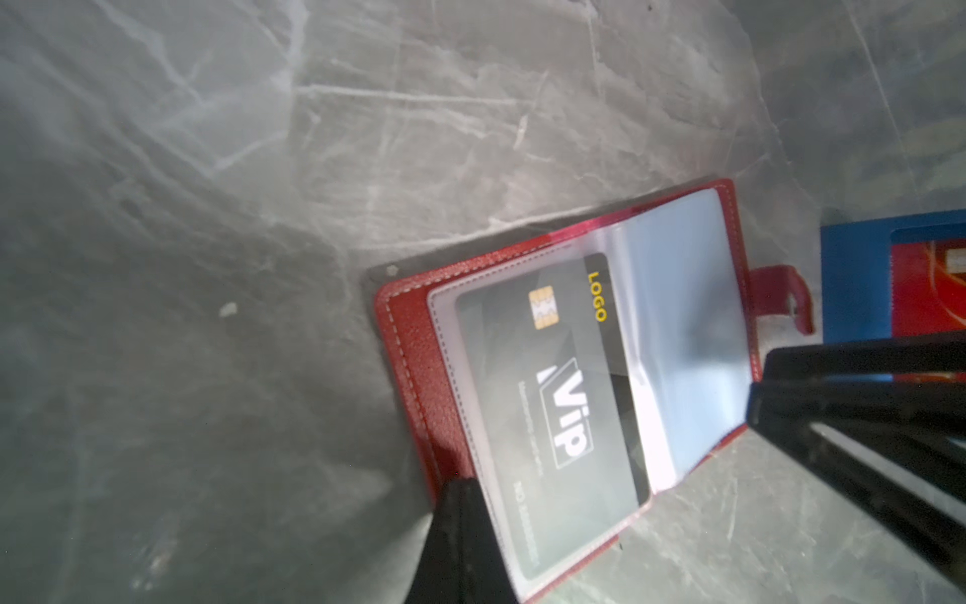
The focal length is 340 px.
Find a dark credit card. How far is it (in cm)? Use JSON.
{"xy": [538, 323], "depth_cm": 10.7}
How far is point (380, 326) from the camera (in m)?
0.09
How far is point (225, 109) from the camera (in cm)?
7.8
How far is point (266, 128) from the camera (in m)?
0.08
